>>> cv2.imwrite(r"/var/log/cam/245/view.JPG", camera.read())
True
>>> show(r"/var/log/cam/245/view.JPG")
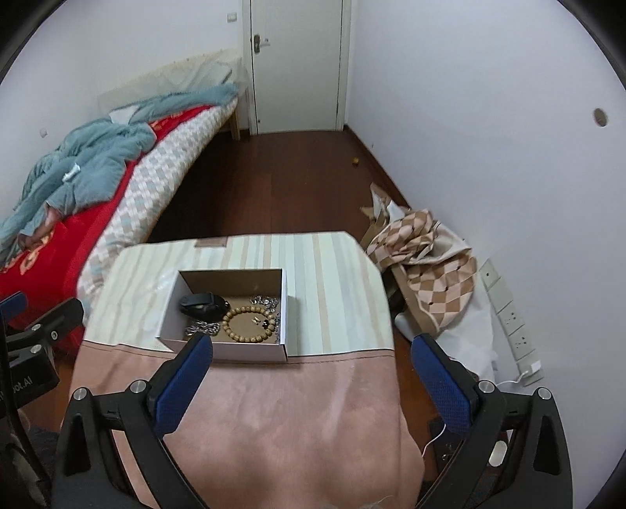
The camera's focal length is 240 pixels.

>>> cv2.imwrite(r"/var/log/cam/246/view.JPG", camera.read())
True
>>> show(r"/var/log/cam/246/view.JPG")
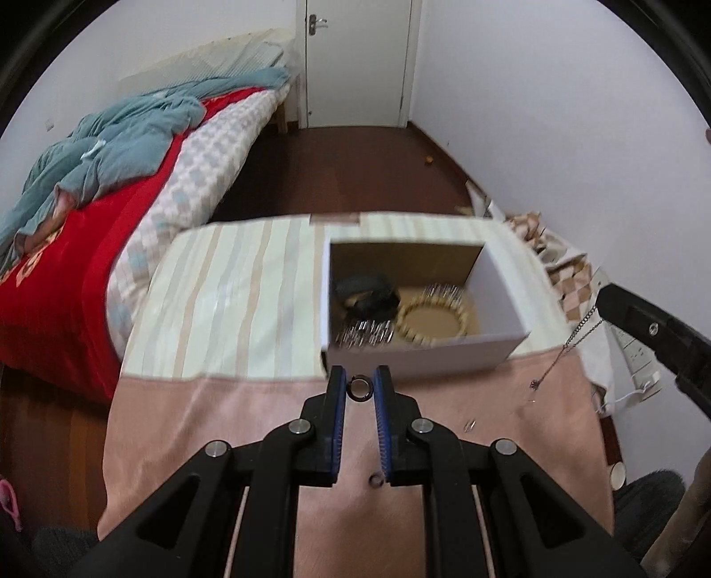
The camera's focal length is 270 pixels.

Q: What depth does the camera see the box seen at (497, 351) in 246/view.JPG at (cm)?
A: approx. 22.3cm
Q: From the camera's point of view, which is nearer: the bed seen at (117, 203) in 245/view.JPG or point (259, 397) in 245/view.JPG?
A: point (259, 397) in 245/view.JPG
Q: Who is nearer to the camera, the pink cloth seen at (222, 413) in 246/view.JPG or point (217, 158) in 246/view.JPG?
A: the pink cloth seen at (222, 413) in 246/view.JPG
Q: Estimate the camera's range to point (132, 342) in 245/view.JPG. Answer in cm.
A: approx. 31.9cm
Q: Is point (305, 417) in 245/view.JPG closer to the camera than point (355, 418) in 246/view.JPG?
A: nope
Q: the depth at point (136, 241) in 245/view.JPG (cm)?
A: approx. 52.7cm
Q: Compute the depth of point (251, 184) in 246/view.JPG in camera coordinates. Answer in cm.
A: approx. 128.5cm
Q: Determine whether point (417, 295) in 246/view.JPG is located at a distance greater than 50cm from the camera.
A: nope
